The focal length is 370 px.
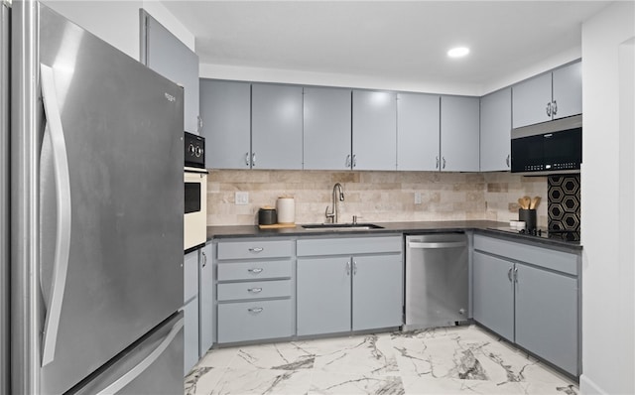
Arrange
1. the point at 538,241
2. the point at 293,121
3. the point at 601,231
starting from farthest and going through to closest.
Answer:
the point at 293,121 > the point at 538,241 > the point at 601,231

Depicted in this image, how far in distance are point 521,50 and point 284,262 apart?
2452mm

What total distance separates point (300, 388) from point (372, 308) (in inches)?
41.2

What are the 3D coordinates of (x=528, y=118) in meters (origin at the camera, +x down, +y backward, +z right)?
(-0.66, -3.07, 1.76)

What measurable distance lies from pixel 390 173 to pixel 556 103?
1578mm

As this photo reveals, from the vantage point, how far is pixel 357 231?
10.2ft

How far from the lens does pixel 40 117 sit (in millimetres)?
803

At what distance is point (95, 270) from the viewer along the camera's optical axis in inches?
38.0

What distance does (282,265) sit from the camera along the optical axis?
2.98 m

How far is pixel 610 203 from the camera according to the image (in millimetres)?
2105

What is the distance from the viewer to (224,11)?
2.23m

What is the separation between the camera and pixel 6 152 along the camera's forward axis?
0.78m

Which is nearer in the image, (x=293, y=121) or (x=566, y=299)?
(x=566, y=299)

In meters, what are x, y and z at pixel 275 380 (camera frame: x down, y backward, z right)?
(1.21, -2.43, -0.28)

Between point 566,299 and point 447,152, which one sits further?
point 447,152

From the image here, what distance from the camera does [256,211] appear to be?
355 cm

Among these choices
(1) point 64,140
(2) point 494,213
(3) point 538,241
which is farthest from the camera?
(2) point 494,213

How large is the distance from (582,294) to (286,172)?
2510 millimetres

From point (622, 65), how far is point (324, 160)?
2.13 metres

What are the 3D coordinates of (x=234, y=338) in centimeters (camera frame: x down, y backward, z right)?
(111, -289, -65)

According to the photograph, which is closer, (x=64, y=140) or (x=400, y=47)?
(x=64, y=140)

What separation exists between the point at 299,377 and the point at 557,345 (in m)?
1.75

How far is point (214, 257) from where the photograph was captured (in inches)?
112
